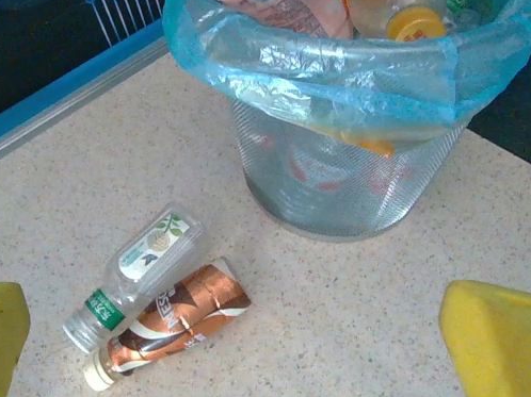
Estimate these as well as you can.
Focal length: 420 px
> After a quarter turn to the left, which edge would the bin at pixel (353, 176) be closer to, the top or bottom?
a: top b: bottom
a: top
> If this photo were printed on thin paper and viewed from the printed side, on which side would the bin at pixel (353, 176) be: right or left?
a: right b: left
a: right
